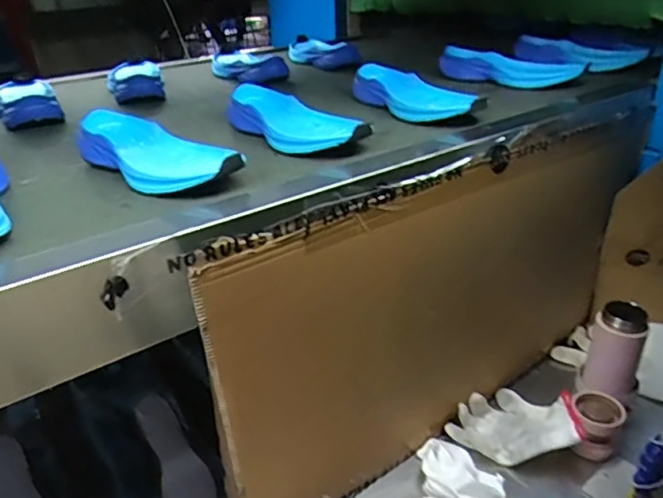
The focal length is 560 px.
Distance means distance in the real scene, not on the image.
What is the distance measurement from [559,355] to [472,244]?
0.278 m

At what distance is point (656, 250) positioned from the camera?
0.905 meters

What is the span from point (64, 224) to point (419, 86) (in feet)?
1.718

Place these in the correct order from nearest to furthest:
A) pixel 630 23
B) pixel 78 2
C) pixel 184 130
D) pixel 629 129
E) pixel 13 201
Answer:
pixel 13 201
pixel 184 130
pixel 629 129
pixel 630 23
pixel 78 2

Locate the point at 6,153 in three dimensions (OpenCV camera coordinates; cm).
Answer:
(-40.4, -11.9, 69.4)

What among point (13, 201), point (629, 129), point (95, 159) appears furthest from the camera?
point (629, 129)

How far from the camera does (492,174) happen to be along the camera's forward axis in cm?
68.5

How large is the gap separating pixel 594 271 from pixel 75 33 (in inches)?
83.51

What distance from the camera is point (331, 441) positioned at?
0.778 m

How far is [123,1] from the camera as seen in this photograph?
196.7 centimetres

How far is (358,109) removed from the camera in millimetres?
838

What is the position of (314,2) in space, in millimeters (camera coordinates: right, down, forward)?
(-47, -679, 1538)

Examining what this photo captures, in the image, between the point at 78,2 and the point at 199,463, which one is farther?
the point at 78,2

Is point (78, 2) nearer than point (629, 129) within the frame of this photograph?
No

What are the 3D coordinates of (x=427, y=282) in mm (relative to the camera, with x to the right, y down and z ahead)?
(150, 53, 876)

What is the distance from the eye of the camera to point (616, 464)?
2.460 feet

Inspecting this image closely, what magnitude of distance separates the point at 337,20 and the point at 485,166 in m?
0.973

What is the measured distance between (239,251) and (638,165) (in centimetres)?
75.6

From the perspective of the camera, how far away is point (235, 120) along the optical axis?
0.723 metres

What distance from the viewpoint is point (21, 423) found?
0.945m

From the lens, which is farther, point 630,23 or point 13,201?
point 630,23

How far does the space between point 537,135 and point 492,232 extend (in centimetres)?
17.7

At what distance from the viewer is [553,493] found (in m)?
0.723
